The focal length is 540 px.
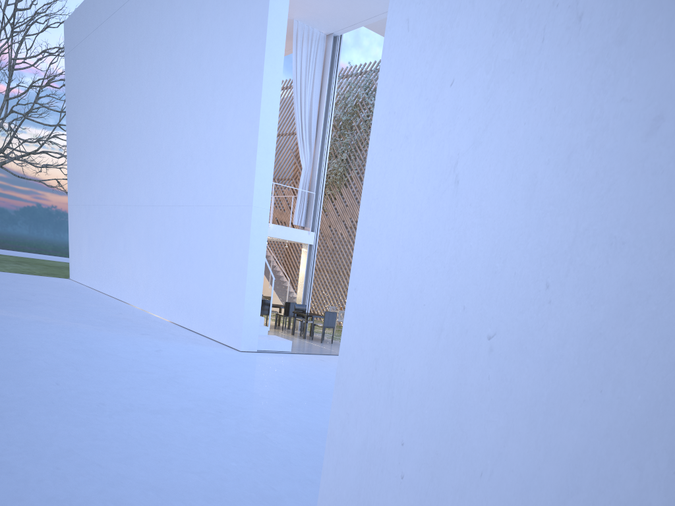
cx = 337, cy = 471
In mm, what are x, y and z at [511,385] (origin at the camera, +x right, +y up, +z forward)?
(266, 131, 827)

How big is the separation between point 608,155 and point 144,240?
7998 mm

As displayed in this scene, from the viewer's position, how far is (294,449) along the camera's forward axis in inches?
114

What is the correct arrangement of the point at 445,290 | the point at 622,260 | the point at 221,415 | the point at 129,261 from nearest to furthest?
the point at 622,260
the point at 445,290
the point at 221,415
the point at 129,261

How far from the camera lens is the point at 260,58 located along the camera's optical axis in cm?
483

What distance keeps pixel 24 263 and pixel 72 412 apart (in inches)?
521

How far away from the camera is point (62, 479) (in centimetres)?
214

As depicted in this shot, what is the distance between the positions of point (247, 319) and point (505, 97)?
5.02m

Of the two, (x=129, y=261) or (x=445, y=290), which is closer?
(x=445, y=290)

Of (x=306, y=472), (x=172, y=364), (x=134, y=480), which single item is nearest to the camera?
(x=134, y=480)

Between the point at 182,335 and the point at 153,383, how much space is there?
251cm

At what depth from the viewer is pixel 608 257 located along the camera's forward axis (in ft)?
2.28

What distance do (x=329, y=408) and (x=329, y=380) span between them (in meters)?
1.06

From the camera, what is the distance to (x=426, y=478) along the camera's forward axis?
988 millimetres

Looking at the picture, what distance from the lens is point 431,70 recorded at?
2.92ft

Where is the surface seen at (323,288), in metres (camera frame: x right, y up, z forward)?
(-0.27, 3.43, 10.22)

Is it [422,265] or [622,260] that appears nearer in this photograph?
[622,260]

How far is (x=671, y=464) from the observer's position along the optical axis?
2.17ft

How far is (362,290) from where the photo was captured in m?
1.08

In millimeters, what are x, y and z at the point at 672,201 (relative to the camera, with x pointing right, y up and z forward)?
(390, 315, 632)

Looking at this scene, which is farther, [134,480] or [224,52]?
[224,52]

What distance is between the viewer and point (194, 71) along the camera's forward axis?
19.2 ft

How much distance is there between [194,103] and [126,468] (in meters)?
5.43
